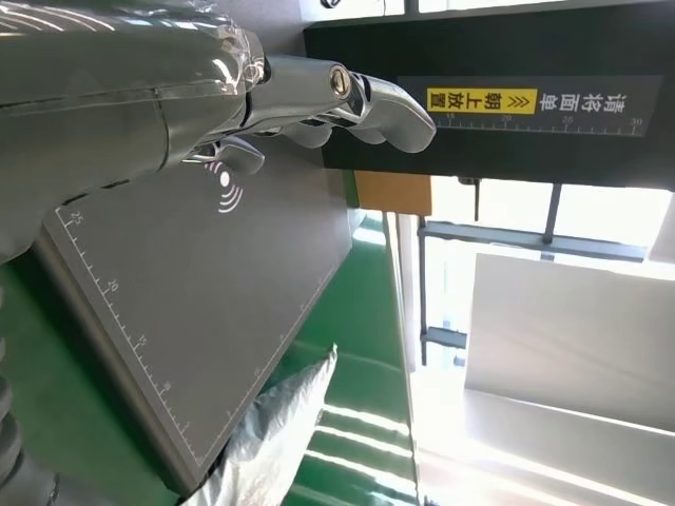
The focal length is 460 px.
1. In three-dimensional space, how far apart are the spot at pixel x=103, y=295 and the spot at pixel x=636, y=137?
approx. 38.0 cm
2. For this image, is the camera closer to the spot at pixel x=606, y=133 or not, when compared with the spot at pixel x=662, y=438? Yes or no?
yes
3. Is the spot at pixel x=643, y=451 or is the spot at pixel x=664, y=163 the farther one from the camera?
the spot at pixel x=643, y=451
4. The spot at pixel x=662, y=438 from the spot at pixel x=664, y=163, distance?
approx. 339.1 cm
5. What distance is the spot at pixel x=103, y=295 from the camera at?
approx. 24.7 cm
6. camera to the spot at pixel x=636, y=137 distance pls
approx. 34.4 cm
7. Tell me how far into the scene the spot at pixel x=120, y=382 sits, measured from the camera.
approx. 27.5 cm
